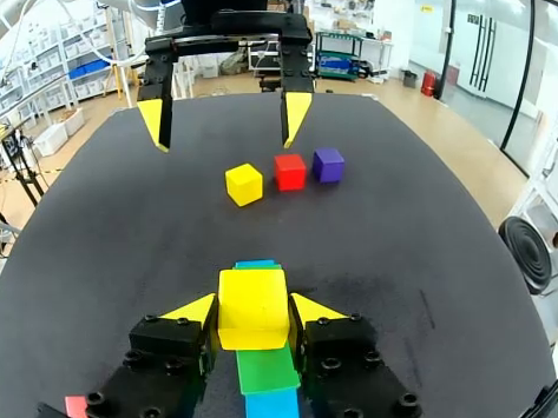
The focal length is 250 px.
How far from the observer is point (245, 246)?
23.1 centimetres

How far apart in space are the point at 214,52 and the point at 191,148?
0.20 m

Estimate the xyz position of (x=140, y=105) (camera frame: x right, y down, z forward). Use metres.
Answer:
(-0.099, -0.076, 0.149)

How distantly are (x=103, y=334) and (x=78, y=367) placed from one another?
0.138 ft

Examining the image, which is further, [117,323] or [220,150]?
[220,150]

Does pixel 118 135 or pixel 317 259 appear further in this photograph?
pixel 118 135

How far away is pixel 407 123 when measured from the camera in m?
2.41

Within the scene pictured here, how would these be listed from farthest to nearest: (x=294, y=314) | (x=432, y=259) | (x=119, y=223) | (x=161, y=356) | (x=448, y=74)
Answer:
(x=448, y=74) → (x=119, y=223) → (x=432, y=259) → (x=294, y=314) → (x=161, y=356)

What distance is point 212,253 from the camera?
22.3cm

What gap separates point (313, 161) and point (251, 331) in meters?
0.25

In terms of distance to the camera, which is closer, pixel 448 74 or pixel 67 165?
pixel 67 165

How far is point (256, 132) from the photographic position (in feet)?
1.30

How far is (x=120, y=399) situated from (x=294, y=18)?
0.786ft

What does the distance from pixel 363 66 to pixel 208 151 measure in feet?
13.76

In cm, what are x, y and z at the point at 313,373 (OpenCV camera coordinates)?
(1.1, 4.9, 6.2)

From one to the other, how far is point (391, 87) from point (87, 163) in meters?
4.25

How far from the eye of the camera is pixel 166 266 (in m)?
0.21

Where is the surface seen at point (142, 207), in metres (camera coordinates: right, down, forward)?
(-0.160, -0.001, 0.261)

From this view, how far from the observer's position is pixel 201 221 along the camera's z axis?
0.823 ft

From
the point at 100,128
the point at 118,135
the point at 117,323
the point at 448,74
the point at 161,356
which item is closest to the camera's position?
the point at 161,356

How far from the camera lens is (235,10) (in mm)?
149

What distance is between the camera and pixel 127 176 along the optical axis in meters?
0.31

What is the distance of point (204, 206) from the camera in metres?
0.27
